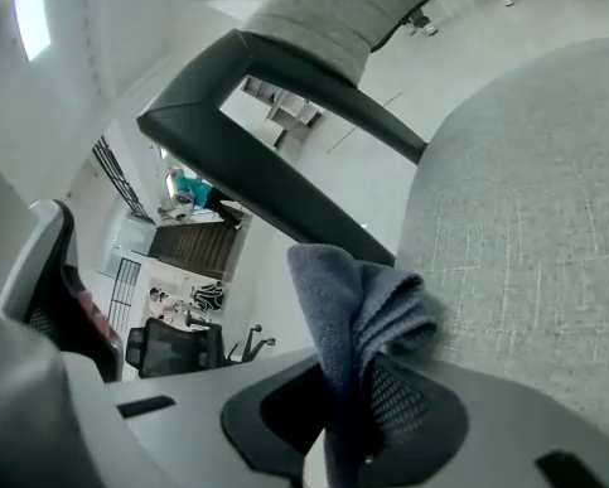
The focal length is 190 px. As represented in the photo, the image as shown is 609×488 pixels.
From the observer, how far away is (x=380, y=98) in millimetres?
1326

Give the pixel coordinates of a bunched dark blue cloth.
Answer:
[354, 309]

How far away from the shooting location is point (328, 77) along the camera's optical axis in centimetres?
13.0

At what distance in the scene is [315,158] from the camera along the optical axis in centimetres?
214.9

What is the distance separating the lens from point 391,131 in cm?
16.1

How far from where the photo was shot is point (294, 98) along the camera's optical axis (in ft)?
8.557

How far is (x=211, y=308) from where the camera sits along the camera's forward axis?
2.472 m

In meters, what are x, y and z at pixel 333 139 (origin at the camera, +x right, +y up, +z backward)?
(0.276, 1.135, -1.890)

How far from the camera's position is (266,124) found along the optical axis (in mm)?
3274

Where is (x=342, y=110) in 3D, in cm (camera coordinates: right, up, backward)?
(2.8, 11.7, -14.4)

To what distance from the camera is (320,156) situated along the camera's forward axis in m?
2.010
